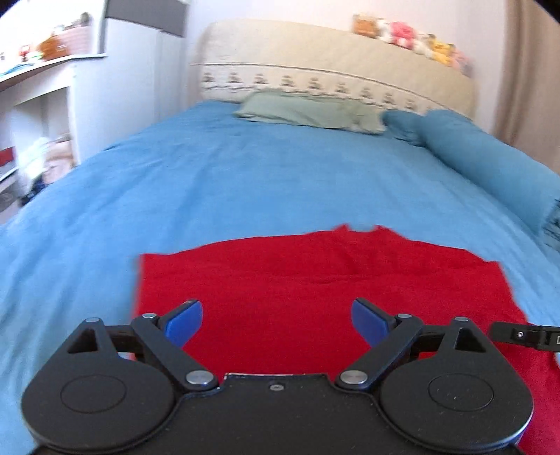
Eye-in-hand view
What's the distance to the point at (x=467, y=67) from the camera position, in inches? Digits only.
44.8
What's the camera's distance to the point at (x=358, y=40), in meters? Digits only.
1.120
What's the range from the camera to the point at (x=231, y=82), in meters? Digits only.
1.243
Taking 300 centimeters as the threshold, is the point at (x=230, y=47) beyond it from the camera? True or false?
false
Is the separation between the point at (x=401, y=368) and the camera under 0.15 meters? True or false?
true
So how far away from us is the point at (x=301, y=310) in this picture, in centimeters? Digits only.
22.4
